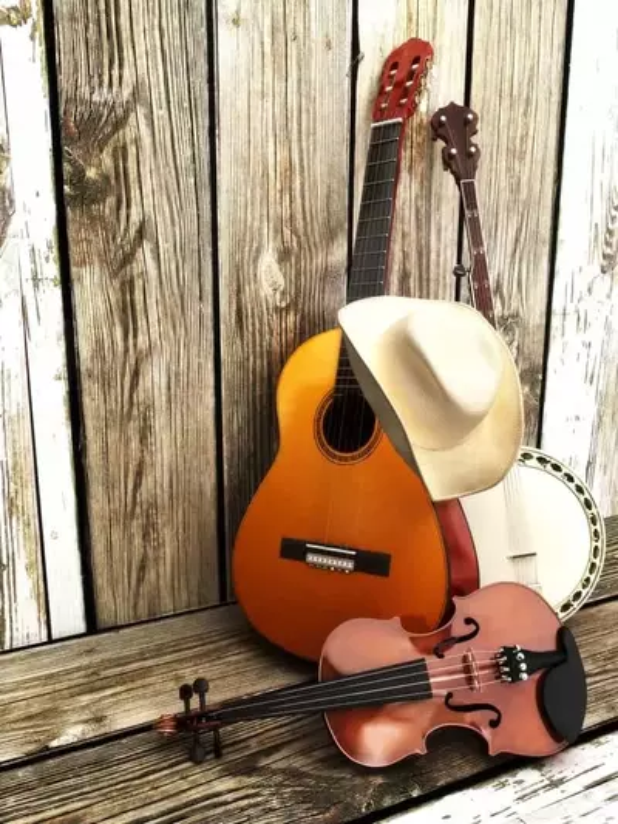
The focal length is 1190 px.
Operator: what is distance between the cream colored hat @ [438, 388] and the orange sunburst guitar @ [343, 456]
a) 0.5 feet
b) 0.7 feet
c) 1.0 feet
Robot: c)
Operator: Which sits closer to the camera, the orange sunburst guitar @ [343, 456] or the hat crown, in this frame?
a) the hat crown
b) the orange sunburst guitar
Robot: a)
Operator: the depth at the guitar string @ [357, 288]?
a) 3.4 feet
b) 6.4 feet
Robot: b)
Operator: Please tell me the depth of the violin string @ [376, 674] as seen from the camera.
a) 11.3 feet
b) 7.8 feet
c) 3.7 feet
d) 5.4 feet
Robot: d)
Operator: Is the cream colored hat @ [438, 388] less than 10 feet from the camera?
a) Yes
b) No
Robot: a)
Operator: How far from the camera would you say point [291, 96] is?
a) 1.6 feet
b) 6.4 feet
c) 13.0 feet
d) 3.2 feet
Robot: b)
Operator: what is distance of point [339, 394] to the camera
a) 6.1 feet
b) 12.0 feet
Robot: a)
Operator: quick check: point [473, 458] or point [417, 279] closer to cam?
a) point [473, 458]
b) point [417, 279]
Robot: a)
